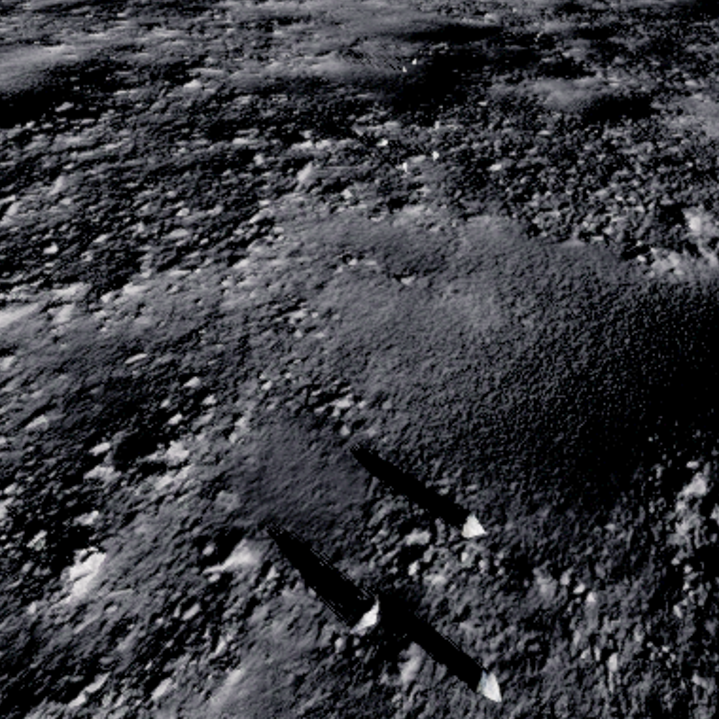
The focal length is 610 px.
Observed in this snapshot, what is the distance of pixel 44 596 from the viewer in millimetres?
1180

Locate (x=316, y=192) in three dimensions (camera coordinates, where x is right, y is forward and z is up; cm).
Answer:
(-17, 238, 68)

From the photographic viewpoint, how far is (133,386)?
156 centimetres

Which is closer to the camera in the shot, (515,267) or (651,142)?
(515,267)

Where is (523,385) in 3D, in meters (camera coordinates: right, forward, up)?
(0.44, 1.63, -0.06)

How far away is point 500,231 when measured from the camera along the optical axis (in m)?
2.22

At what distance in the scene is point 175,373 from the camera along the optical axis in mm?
1600

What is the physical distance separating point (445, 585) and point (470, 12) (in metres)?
5.80

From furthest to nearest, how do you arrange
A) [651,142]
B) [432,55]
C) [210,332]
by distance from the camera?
[432,55]
[651,142]
[210,332]

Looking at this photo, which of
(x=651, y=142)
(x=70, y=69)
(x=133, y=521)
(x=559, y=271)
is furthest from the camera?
(x=70, y=69)

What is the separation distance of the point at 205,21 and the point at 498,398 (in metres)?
4.05

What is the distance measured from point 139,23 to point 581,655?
456 centimetres

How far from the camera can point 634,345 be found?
1766mm

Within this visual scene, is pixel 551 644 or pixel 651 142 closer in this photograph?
pixel 551 644

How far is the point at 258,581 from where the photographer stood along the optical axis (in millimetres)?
1214

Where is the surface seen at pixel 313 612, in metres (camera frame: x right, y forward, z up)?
(-0.08, 1.18, -0.45)

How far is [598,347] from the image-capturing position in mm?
1754

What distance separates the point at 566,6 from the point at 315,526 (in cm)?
697

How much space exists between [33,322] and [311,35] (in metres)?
3.53

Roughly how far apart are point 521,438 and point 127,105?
2651 millimetres

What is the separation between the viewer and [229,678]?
3.59 ft

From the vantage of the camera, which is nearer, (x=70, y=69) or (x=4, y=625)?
(x=4, y=625)

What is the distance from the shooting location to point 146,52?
3638 millimetres
